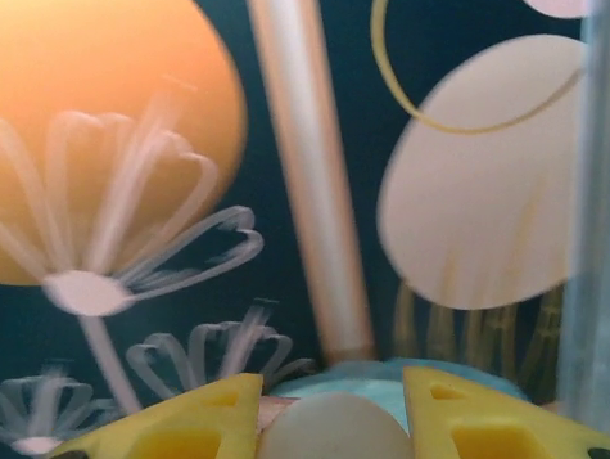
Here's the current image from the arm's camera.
[request] Camera-to-surface at <498, 181> range in meters? Digits only.
[reply] 0.429
[request] Can you see whether the surface at <36, 350> or the surface at <432, 412> is farther from the camera?
[reply] surface at <36, 350>
[request] How far into the scene is the surface at <306, 59>, counting from the camera in meters? Digits only.
[reply] 0.350
[request] What's the z-distance of the surface at <511, 161> from the camera in meters? Digits only.
[reply] 0.423
[request] Which is at a greater distance from the camera, the surface at <439, 343> or the surface at <366, 251>?
[reply] surface at <439, 343>
